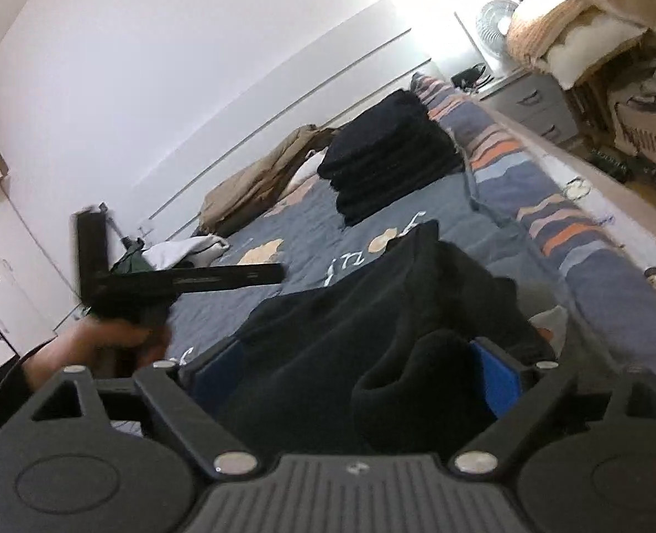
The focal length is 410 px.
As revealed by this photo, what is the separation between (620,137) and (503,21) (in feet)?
2.187

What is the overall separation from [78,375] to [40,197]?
3.029 metres

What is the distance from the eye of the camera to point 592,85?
2.854 ft

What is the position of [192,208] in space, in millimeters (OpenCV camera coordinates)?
(-723, -301, 2097)

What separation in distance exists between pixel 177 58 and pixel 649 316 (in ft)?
6.981

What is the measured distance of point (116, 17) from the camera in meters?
1.699

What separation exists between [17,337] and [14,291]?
1.079ft

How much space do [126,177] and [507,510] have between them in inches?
97.11

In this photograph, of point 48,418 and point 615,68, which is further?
point 615,68

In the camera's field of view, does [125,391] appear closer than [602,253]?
Yes

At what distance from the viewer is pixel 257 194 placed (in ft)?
5.324

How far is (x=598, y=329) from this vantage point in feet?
0.770

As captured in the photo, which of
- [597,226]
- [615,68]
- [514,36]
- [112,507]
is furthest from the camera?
[514,36]

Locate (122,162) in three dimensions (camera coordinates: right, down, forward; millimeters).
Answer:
(-1182, -578, 2095)

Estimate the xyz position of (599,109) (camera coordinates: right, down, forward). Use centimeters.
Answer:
(78.1, -44.9, 93.9)

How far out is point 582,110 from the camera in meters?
1.080

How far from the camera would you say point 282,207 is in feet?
4.792

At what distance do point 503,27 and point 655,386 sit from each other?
1.540 meters

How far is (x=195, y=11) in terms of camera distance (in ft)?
5.421

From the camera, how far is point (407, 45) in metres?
1.566

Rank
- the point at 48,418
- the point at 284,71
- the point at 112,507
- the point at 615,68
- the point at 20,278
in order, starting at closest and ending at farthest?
the point at 112,507
the point at 48,418
the point at 615,68
the point at 284,71
the point at 20,278

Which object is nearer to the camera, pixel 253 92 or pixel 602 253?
pixel 602 253

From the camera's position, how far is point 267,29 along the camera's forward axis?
1651 millimetres
